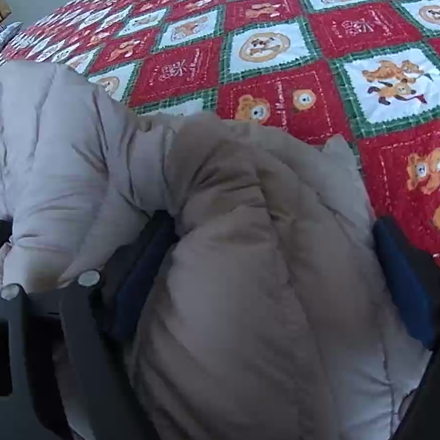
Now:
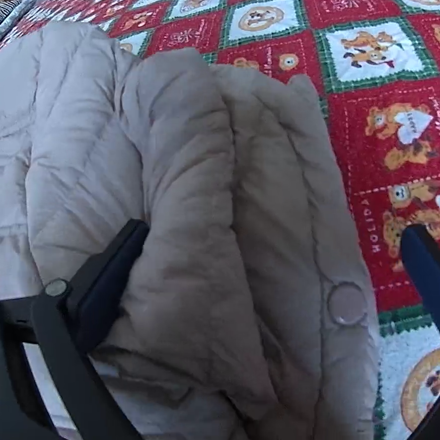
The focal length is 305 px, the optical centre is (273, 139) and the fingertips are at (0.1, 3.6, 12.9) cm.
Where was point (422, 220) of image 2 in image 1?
out of view
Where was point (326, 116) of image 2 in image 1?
[360, 168]
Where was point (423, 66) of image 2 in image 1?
out of view
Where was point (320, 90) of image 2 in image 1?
[348, 135]
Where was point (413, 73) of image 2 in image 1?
out of view
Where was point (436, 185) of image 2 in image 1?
out of view
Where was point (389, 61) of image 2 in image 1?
[419, 96]
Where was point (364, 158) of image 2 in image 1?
[410, 219]
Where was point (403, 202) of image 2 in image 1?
out of view
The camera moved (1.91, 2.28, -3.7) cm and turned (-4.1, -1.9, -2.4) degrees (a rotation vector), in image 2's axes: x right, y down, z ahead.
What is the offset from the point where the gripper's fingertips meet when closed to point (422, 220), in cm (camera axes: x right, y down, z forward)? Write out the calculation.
Same point in image 1: out of view, so can't triangulate
Depth ≈ 14.7 cm
Right of the camera ≈ 8.1 cm
Down from the camera ≈ 4.4 cm
Offset = (right, down, depth) - fingertips = (8.1, 4.4, 14.7) - (0.1, 3.6, 12.9) = (8.0, 0.8, 1.8) cm
Would closing now pinch that exact spot? no
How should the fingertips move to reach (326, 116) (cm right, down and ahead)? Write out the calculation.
Same point in image 1: (360, 168)
Lens distortion: small
With the camera's turn undone = (360, 168) rotated by (4.1, 1.9, 2.4) degrees = (370, 150)
Disparity in x = 370 - 326 = 44 px
Pixels from centre = 370 - 273 = 97 px
Depth = (focal length × move right - pixels from centre × move ahead) / disparity = (305 × 1.91 - 97 × (-3.7)) / 44 = (582.55 - (-358.9)) / 44 = 941.45 / 44 = 21.4 cm
Right of the camera = (x - centre x) × depth / focal length = (326 - 273) × 21.4 / 305 = 3.7 cm
Down from the camera = (y - centre y) × depth / focal length = (116 - 139) × 21.4 / 305 = -1.6 cm
Offset = (right, down, depth) - fingertips = (3.7, -1.6, 21.4) - (0.1, 3.6, 12.9) = (3.6, -5.2, 8.5) cm
Would closing now pinch that exact spot? no
